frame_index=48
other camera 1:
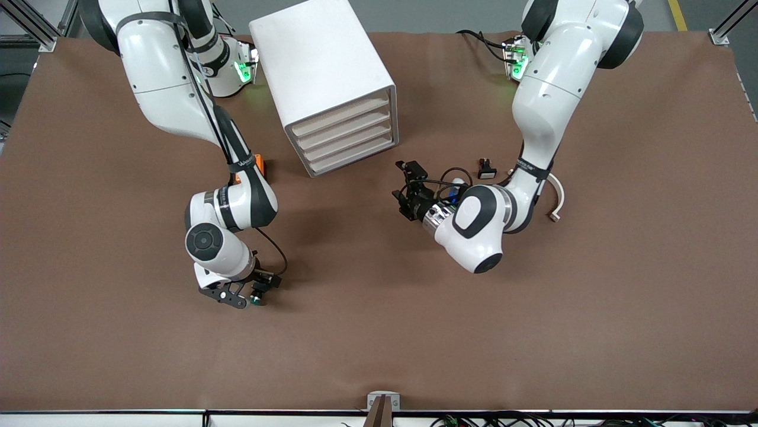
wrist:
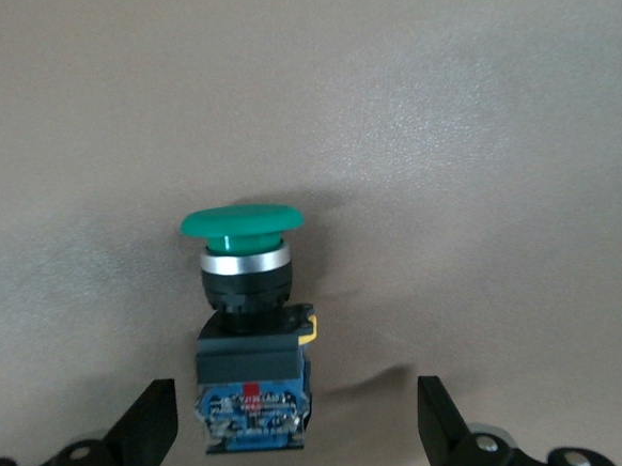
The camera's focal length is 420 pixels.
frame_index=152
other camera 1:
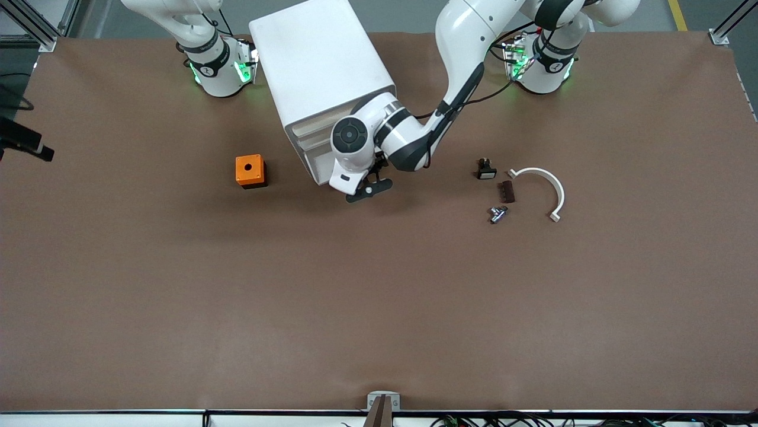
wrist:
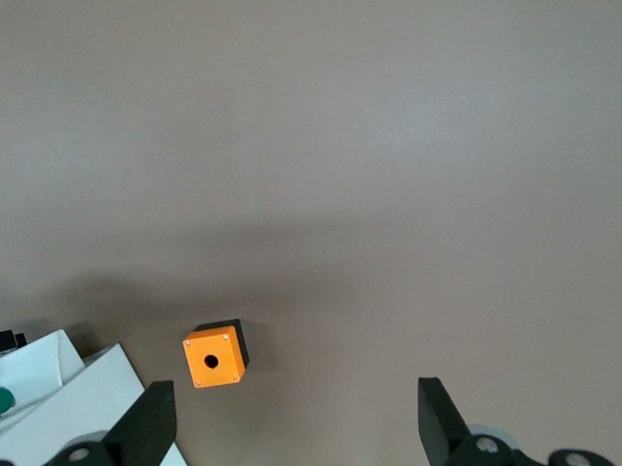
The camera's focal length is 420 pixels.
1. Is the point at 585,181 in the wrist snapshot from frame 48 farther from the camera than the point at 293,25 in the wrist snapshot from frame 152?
No
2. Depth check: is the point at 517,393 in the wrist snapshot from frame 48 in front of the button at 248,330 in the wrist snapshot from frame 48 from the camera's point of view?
No
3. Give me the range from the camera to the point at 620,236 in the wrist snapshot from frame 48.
About 0.16 m
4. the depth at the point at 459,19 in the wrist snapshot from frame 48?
About 0.15 m
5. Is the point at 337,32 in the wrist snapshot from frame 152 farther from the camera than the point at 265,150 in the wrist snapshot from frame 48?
Yes
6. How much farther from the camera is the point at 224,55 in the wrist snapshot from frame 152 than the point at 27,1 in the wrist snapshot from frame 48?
0.45 m
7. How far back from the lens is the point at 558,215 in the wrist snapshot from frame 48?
About 0.16 m
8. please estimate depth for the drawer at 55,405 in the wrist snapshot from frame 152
About 0.53 m
